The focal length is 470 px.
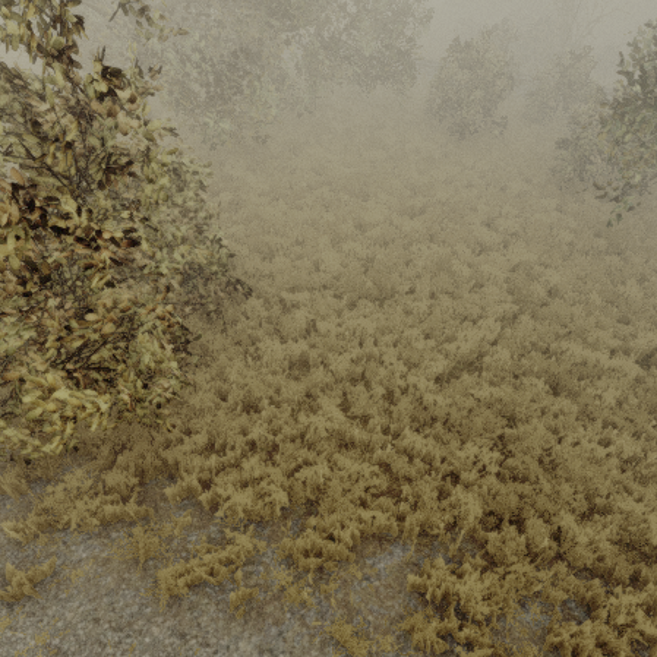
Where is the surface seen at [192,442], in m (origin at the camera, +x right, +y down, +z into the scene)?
(-1.96, 1.68, 6.83)

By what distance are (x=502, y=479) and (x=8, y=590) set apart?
21.8 ft

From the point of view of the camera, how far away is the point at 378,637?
5.10 metres

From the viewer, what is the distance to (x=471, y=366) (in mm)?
9399

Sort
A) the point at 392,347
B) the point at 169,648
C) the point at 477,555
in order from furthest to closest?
1. the point at 392,347
2. the point at 477,555
3. the point at 169,648

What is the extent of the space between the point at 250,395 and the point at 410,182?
11.0m

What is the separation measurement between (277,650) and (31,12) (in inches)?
232

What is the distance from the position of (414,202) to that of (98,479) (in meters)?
11.4

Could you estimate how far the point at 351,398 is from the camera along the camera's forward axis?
8112 millimetres

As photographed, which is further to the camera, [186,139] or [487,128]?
[487,128]

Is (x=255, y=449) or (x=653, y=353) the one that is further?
(x=653, y=353)

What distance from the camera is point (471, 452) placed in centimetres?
691

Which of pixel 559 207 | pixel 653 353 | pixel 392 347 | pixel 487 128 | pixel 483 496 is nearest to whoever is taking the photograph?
pixel 483 496

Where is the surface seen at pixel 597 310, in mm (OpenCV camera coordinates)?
(6312, -390, 10630)

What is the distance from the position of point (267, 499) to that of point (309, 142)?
15.9 metres

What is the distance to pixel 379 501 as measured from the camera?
648 centimetres

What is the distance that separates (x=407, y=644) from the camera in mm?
5115

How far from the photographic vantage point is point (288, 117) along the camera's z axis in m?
20.2

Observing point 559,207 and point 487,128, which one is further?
point 487,128

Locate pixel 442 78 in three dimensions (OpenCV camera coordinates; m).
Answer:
(4.65, -9.94, 19.51)

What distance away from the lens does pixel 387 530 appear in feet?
20.6

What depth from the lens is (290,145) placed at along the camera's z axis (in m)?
17.5

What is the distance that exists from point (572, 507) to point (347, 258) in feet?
24.6
